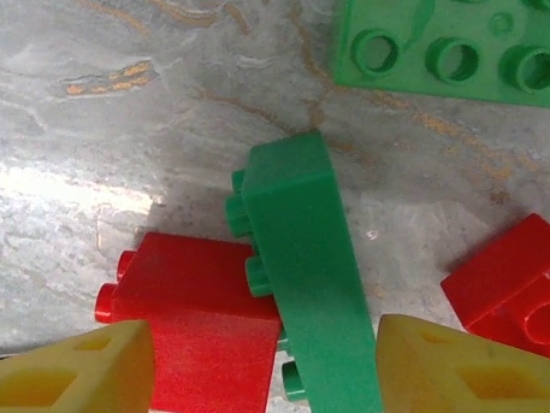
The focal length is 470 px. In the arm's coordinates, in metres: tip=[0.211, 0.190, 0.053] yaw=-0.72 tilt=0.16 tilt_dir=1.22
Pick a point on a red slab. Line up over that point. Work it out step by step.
Red slab: at (183, 283)
Going straight down, the gripper lands at: (269, 302)
Gap right in the image ≈ -0.021 m
Gap up in the image ≈ 0.001 m
Image right, in the arm's axes = (cos(yaw), sin(yaw)) = (cos(-0.72), sin(-0.72)) = (0.752, -0.659)
Image up, in the arm's axes = (-sin(yaw), cos(yaw)) = (0.659, 0.752)
Move = gap right × image right + gap up × image up = -0.021 × (0.752, -0.659) + 0.001 × (0.659, 0.752) = (-0.015, 0.015) m
Goal = tip + move = (0.211, 0.190) + (-0.015, 0.015) = (0.196, 0.205) m
Length of the move = √((-0.015)² + 0.015²) = 0.021 m
Already lined up (within 0.02 m)? 0.021 ≥ 0.02, so no
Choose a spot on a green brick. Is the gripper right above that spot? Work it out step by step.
Green brick: at (445, 12)
Going straight down, the gripper lands at: (269, 302)
Gap right in the image ≈ 0.036 m
Gap up in the image ≈ 0.062 m
Image right, in the arm's axes = (cos(yaw), sin(yaw)) = (cos(-0.72), sin(-0.72)) = (0.752, -0.659)
Image up, in the arm's axes = (-sin(yaw), cos(yaw)) = (0.659, 0.752)
Move = gap right × image right + gap up × image up = 0.036 × (0.752, -0.659) + 0.062 × (0.659, 0.752) = (0.068, 0.023) m
Goal = tip + move = (0.211, 0.190) + (0.068, 0.023) = (0.279, 0.213) m
Length of the move = √(0.068² + 0.023²) = 0.072 m
Lined up (within 0.02 m)? 0.072 ≥ 0.02, so no
